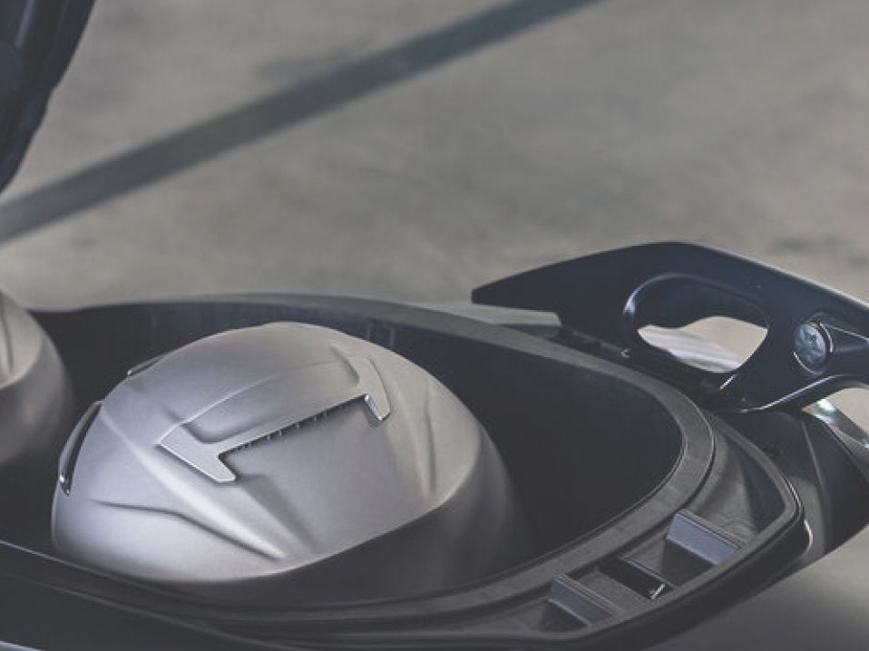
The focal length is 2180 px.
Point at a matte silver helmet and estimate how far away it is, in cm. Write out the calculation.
Pixel: (281, 466)
Opposite edges: (61, 462), (505, 471)
Apparent span = √((505 - 61)² + (471 - 462)²) = 444 px
Physical span ≈ 27.2 cm
Depth = focal length · physical span / apparent span = 2180 · 27.2 / 444 = 133.5 cm
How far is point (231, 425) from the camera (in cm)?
133.0
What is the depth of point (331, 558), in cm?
128.6
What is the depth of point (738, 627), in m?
1.166
